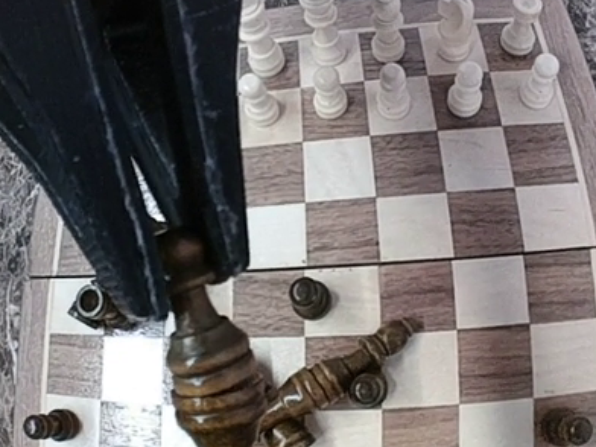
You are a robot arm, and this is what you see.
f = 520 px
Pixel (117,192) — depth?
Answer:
Approximately 2.7 inches.
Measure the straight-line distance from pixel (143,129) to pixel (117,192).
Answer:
About 0.7 inches apart.
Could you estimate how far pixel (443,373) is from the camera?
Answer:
Close to 7.7 inches.
